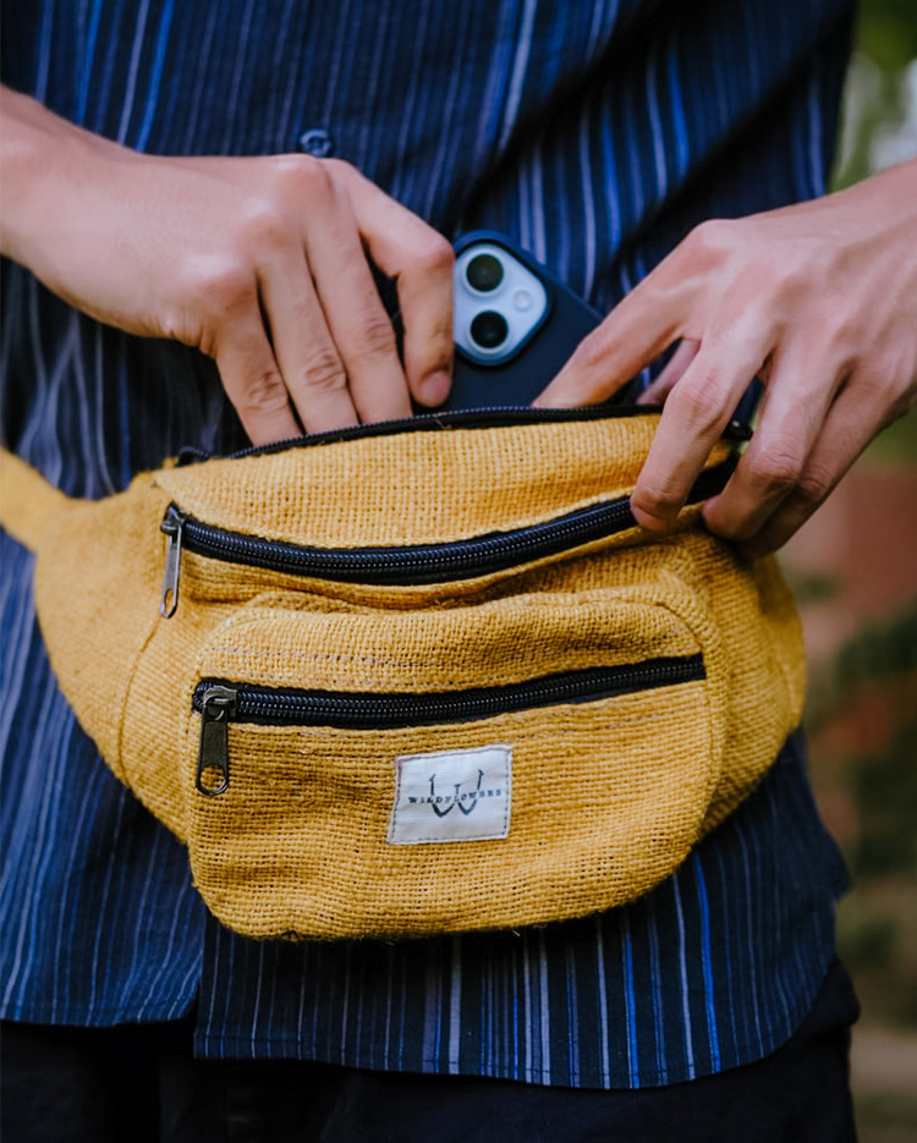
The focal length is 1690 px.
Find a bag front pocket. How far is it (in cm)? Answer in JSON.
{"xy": [446, 762], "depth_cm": 41.8}
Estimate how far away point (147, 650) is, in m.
0.438
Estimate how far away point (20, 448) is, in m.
0.521
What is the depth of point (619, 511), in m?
0.433
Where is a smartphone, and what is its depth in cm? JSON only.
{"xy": [509, 324], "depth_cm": 46.2}
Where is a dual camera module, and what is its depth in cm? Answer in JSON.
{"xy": [495, 302], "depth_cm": 46.3}
